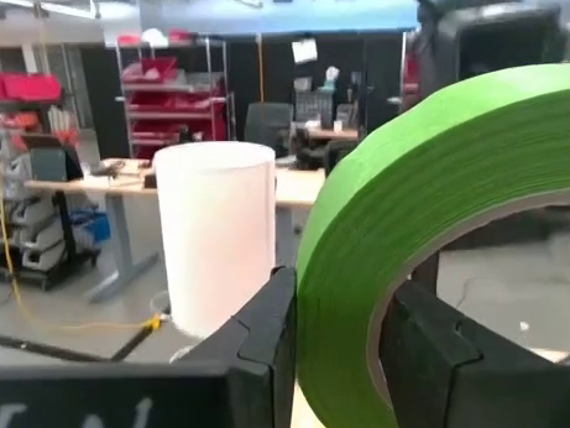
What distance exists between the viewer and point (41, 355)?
2115 millimetres

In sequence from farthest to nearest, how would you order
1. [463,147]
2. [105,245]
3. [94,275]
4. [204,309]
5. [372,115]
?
[372,115]
[105,245]
[94,275]
[204,309]
[463,147]

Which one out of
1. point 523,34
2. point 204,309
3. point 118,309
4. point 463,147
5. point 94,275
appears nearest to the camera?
point 463,147

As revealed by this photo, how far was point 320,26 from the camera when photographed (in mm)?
4754

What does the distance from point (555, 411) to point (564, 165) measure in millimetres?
51

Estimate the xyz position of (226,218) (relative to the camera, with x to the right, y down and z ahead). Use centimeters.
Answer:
(-7.2, 0.6, 50.4)

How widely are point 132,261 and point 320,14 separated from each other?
356.3 cm

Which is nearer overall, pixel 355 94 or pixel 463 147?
pixel 463 147

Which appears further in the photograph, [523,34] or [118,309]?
[118,309]

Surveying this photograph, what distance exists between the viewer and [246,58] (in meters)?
4.879

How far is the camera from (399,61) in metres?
4.465

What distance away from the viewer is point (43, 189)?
9.037 feet

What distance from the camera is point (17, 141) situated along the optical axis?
8.423 feet

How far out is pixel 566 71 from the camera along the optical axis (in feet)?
0.249

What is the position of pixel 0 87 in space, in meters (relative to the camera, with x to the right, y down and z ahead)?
(-1.737, -0.774, 2.509)

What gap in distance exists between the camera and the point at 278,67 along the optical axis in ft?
15.932

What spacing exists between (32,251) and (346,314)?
10.352 feet

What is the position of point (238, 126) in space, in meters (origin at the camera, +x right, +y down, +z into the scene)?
(-0.578, -1.084, 5.038)

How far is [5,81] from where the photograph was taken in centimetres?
249.7

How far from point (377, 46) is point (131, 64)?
3.049 m

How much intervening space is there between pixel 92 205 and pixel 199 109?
180.7 cm

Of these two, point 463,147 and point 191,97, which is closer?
point 463,147

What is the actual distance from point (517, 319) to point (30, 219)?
3.036 m
